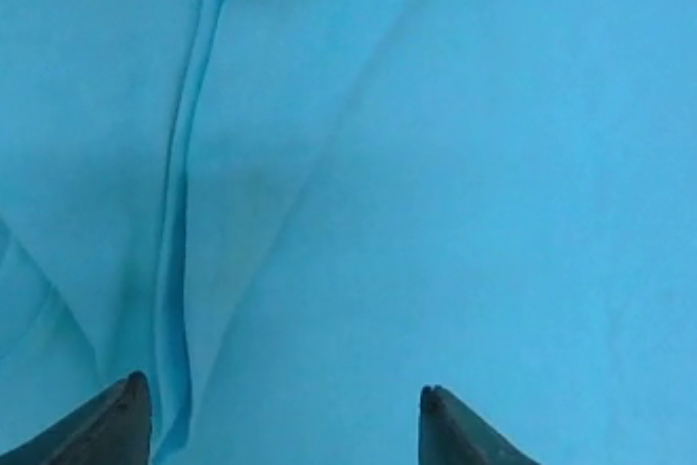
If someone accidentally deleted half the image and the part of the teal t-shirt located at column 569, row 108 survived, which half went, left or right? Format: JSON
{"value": "left"}
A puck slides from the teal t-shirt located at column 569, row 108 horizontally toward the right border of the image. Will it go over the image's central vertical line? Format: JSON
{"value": "no"}
